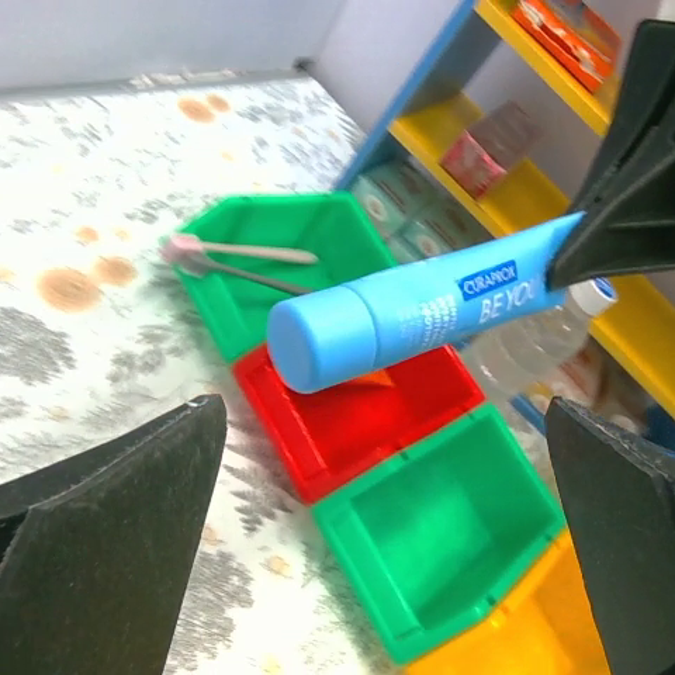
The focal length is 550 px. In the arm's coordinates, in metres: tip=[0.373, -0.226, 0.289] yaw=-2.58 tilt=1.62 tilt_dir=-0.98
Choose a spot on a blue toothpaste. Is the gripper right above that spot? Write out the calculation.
Blue toothpaste: pixel (332, 336)
Where the gripper would land: (142, 636)
Offset right in the image ≈ -0.017 m (as if seen from straight overhead; perspective puts the point's pixel right of the landing spot)
Offset up in the image ≈ 0.019 m
Image right, in the arm's axes = (cos(yaw), sin(yaw)) = (cos(-2.58), sin(-2.58)) = (-0.846, -0.533)
Image up, in the arm's axes = (-sin(yaw), cos(yaw)) = (0.533, -0.846)
Move = offset right · image right + offset up · image up = -0.017 · (-0.846, -0.533) + 0.019 · (0.533, -0.846) = (0.025, -0.007) m
New position = tip + move = (0.373, -0.226) + (0.025, -0.007) = (0.398, -0.233) m
Distance to move = √(0.025² + (-0.007)²) = 0.026 m
Lined up (within 0.02 m)? 0.026 ≥ 0.02, so no
